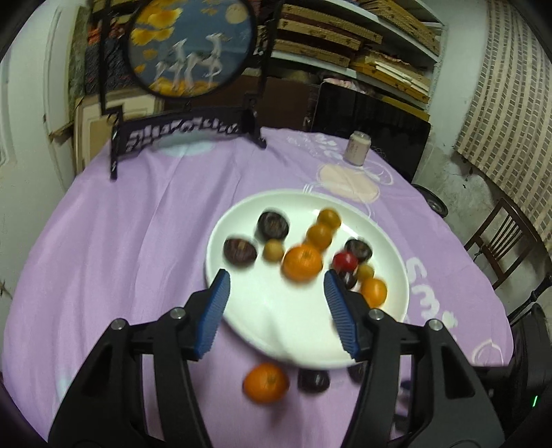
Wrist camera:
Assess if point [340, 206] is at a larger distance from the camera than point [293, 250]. Yes
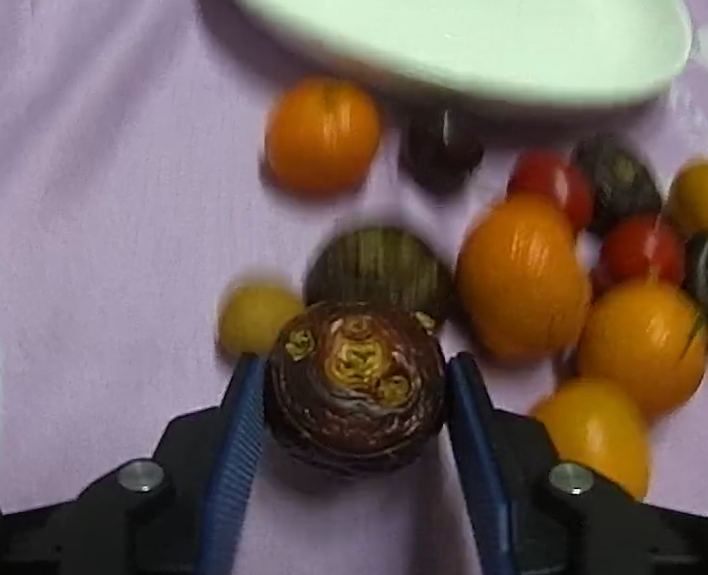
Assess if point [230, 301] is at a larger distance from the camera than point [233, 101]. No
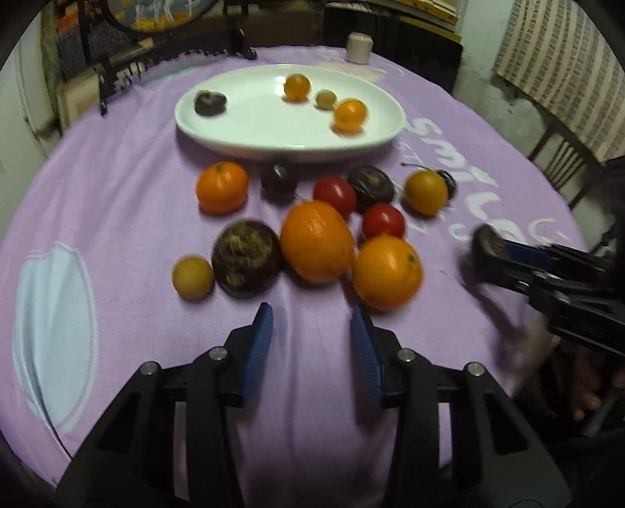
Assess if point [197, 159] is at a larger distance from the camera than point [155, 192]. Yes
